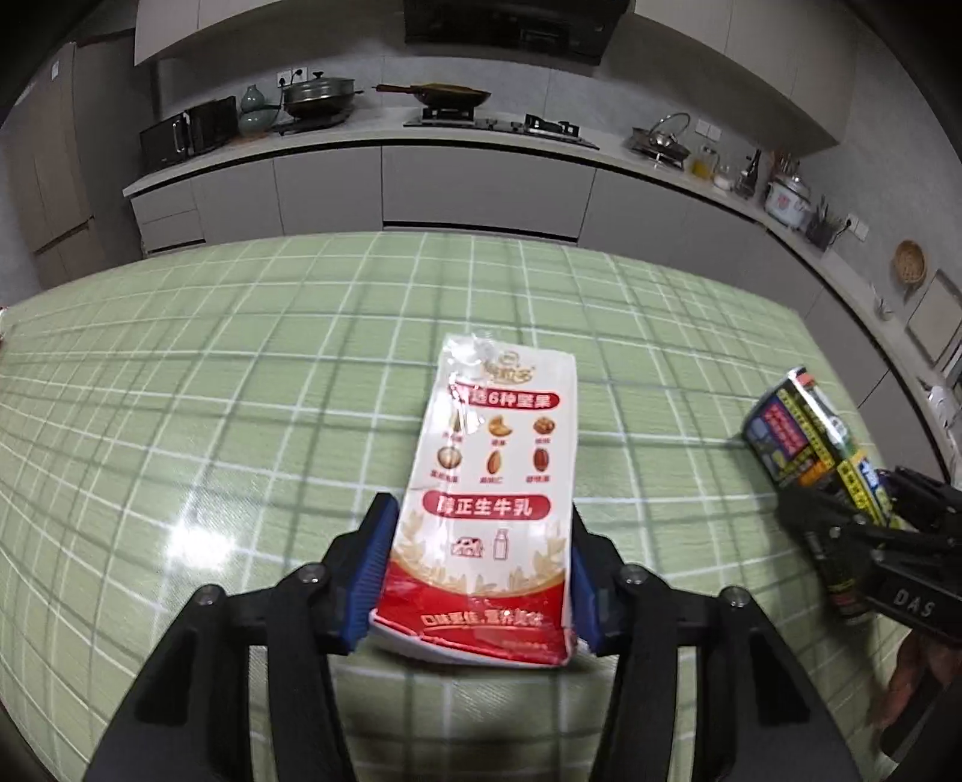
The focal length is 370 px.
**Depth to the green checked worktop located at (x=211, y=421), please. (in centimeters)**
15

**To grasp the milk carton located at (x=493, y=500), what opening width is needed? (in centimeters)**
5

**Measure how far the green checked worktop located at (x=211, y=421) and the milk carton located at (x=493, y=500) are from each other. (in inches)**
6

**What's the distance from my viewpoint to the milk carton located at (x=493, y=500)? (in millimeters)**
104

